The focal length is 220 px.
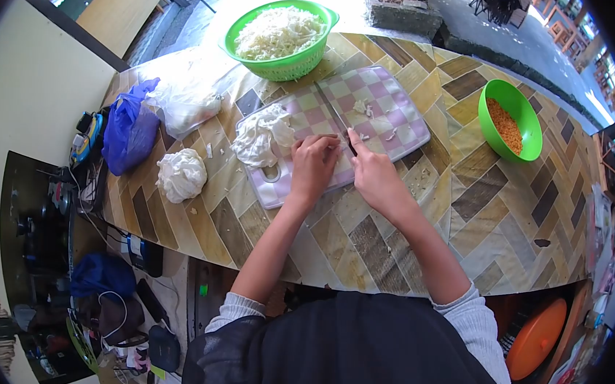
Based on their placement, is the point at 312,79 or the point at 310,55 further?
the point at 312,79

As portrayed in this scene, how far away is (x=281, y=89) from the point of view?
0.46 m

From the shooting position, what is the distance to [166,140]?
0.49 meters

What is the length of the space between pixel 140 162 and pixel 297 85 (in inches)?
17.76

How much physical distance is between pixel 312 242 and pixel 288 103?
28.1cm

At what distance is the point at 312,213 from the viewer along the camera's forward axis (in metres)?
0.40

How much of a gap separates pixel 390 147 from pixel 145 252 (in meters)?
0.74

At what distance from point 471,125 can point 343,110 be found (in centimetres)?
30.2

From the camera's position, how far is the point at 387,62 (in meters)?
0.44

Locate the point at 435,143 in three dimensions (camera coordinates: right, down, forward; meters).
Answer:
(0.260, -0.098, 0.395)

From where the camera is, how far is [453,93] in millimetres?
410

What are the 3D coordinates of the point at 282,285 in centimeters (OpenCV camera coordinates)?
(-4.4, 17.3, 38.5)

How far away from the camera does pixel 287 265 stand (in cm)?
38.9

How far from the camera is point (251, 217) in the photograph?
1.366 feet

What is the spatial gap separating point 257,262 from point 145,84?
52.1 centimetres

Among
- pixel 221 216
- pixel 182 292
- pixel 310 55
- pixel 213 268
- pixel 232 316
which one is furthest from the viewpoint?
pixel 213 268

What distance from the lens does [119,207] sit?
47.4 centimetres

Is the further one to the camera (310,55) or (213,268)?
(213,268)

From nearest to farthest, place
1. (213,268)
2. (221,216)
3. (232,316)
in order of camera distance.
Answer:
(232,316) < (221,216) < (213,268)

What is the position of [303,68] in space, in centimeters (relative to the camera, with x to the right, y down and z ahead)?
(-0.5, -24.5, 39.8)

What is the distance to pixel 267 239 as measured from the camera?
0.34 metres

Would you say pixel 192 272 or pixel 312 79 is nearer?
pixel 312 79

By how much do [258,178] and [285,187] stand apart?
2.24 inches
